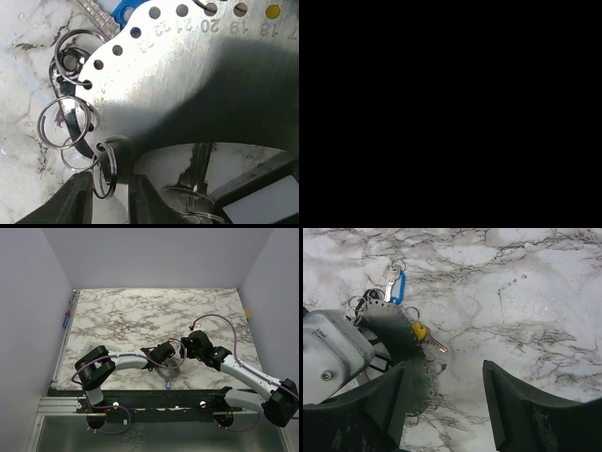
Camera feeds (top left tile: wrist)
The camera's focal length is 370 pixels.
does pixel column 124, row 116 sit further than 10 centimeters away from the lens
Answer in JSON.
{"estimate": true}
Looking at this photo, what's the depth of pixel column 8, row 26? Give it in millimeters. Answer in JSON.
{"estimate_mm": 160}
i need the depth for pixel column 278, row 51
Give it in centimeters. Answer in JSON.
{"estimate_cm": 12.3}
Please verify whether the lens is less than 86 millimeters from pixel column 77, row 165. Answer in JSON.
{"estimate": false}
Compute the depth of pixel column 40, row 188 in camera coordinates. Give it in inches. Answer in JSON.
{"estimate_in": 6.8}
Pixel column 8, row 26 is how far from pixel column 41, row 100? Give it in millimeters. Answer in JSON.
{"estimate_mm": 35}
